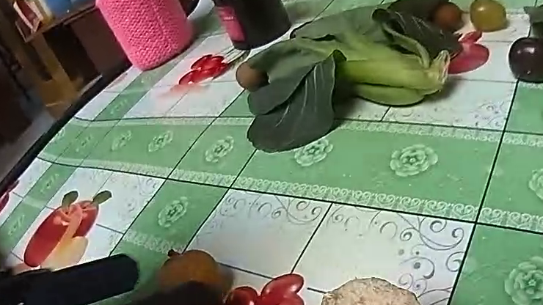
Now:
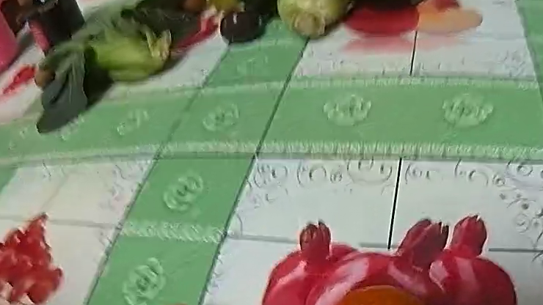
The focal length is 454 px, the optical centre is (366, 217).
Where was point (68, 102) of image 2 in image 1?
[305, 117]
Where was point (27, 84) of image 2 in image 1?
[215, 78]
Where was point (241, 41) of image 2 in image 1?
[536, 79]
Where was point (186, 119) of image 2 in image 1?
[500, 176]
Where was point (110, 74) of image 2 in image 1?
[359, 89]
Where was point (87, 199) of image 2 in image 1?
[372, 267]
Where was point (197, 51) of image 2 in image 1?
[472, 80]
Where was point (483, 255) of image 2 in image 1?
out of view
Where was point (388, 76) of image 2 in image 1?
out of view
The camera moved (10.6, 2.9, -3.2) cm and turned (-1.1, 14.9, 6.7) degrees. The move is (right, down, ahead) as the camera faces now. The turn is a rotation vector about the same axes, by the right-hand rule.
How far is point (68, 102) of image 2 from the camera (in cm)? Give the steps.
Same point in image 1: (305, 117)
Lens distortion: too large to triangulate
Estimated depth ≈ 26.0 cm
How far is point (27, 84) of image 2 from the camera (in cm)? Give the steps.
Same point in image 1: (215, 78)
Lens distortion: too large to triangulate
Estimated depth ≈ 33.5 cm
